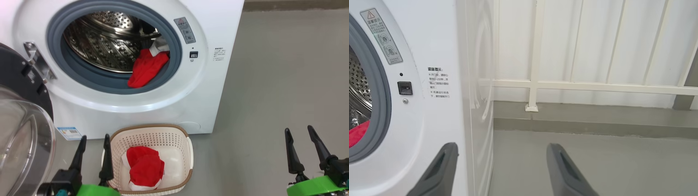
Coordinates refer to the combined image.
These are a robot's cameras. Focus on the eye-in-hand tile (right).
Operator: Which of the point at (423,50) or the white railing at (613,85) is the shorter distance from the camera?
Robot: The point at (423,50)
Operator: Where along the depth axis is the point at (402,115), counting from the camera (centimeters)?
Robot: 37.1 centimeters
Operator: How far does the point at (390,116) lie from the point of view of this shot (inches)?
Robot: 14.7 inches
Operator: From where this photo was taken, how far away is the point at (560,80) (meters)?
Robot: 1.415 meters
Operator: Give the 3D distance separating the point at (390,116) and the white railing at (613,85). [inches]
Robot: 48.1 inches
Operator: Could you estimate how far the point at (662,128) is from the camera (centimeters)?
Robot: 125.5 centimeters
